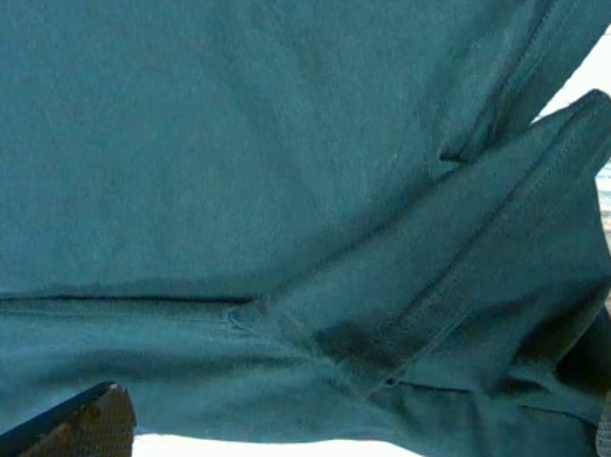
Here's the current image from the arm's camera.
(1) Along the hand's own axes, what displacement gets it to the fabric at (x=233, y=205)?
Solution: Left by 0.066 meters / down by 0.024 meters / forward by 0.159 meters.
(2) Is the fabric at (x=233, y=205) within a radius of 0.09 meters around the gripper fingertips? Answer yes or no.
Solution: No.
